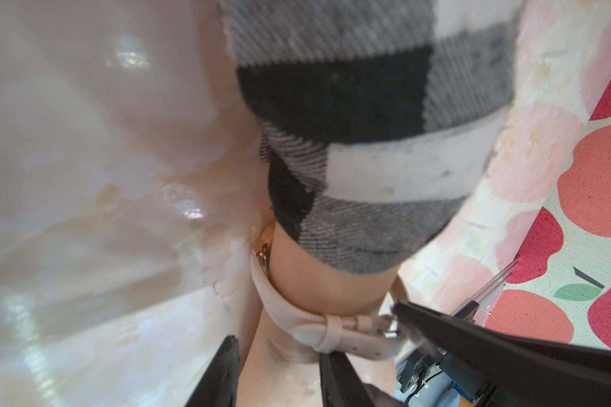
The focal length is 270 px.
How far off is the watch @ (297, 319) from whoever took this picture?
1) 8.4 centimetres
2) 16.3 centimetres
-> 1) 8.4 centimetres
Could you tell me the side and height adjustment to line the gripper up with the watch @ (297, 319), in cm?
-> Right by 0.4 centimetres, up by 1.8 centimetres
